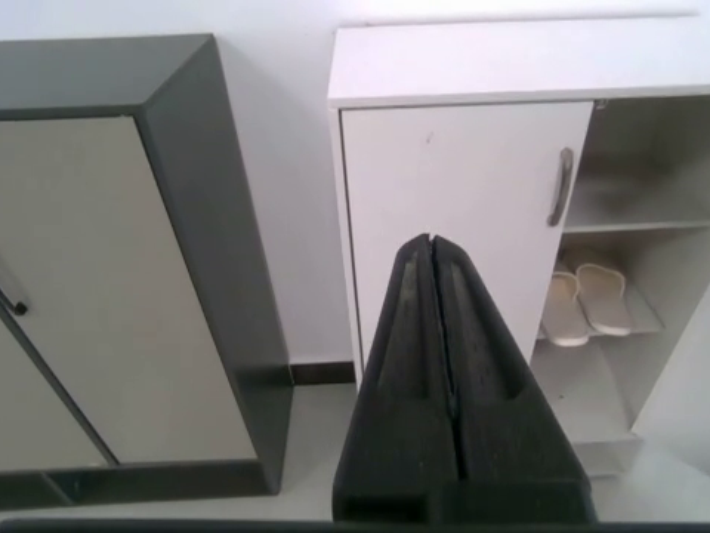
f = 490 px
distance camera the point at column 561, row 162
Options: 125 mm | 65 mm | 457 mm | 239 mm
457 mm
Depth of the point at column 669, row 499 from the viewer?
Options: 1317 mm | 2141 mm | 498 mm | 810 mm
810 mm
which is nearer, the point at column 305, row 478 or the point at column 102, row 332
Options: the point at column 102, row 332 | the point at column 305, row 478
the point at column 102, row 332
